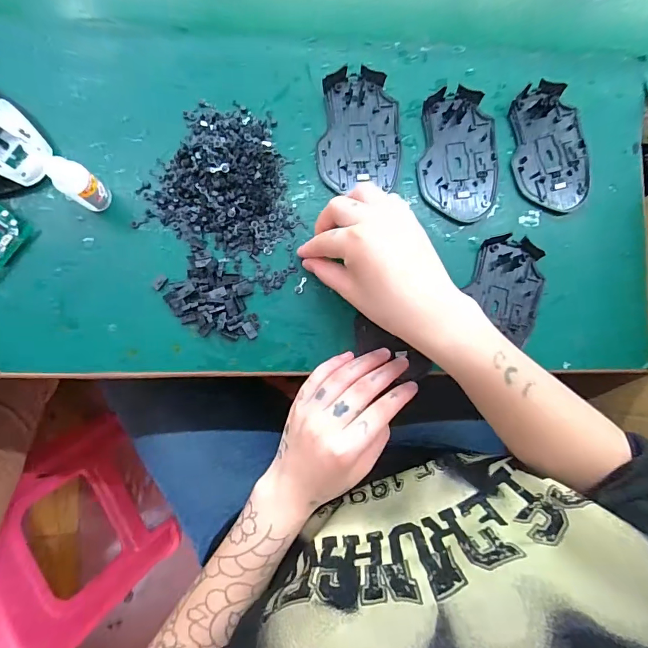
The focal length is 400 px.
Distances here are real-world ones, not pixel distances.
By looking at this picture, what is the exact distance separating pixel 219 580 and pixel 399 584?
0.162m

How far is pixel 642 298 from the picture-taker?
0.371m

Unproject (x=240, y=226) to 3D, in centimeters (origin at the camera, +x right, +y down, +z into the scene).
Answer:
(-7.0, -8.2, 33.6)

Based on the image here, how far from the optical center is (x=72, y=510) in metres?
1.022

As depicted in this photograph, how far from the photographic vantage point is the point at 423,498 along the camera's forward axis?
0.351m

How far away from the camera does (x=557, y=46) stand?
39.0cm

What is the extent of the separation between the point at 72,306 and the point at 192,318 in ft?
0.325

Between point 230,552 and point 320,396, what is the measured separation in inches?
6.32

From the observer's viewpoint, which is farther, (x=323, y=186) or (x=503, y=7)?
(x=503, y=7)

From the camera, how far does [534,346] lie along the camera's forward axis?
1.191ft

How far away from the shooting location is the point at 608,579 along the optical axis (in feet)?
0.747

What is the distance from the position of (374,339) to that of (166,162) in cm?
23.3

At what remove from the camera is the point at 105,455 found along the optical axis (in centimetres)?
87.1

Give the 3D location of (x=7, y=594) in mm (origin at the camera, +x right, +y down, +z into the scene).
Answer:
(-460, 393, 581)

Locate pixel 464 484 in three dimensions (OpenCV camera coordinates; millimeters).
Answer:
(121, 139, 345)

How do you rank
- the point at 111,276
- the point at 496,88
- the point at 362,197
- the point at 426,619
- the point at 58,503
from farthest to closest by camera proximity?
the point at 58,503 → the point at 496,88 → the point at 111,276 → the point at 362,197 → the point at 426,619

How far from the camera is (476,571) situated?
25.7cm

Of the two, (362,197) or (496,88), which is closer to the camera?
(362,197)

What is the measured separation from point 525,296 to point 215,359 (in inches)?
11.06

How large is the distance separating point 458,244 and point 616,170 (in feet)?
0.575

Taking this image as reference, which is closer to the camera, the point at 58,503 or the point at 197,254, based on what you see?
the point at 197,254

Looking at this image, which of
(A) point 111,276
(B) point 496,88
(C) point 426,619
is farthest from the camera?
(B) point 496,88

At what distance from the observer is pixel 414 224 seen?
30.6 centimetres
